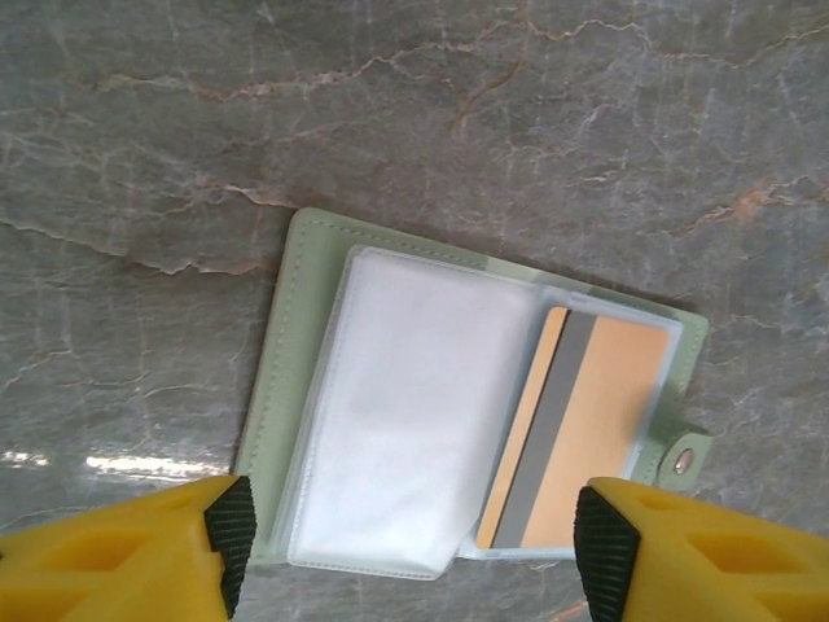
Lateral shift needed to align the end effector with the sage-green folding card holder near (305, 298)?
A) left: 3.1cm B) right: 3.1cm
A) left: 3.1cm
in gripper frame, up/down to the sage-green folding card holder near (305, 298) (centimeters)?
Up: 1.4cm.
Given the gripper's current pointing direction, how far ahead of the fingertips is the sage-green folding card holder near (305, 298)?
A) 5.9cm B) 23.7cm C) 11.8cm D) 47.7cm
A) 5.9cm
